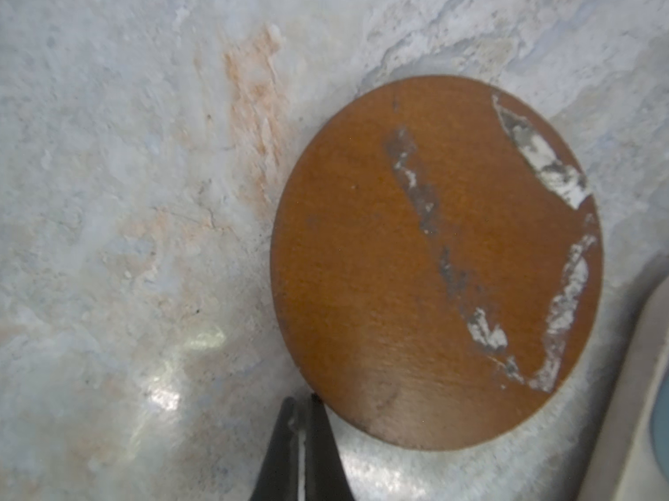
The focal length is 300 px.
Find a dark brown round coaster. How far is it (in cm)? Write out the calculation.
Pixel: (437, 255)
Endpoints: (270, 263), (602, 263)
Size in the image = 602 - 270 = 332 px
True size ≈ 10.3 cm
Depth = focal length * true size / size in the image = 300 * 10.3 / 332 = 9.3 cm
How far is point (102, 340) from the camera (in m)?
0.09
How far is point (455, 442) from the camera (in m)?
0.09
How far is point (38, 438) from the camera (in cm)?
9.0
